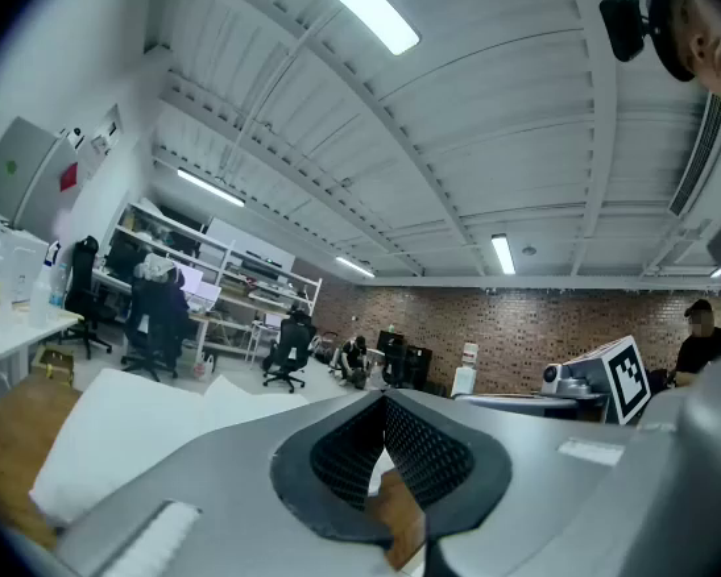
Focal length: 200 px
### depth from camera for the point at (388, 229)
Somewhere near 11.1ft.

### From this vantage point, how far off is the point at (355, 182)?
7.9ft or so.

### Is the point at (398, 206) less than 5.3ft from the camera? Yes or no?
No

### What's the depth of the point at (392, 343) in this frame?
The point at (392, 343) sits about 10.8ft away.

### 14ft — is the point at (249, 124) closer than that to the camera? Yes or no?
Yes

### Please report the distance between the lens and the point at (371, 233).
Its depth is about 11.3ft.

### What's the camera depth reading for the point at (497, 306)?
Depth: 10.7ft.

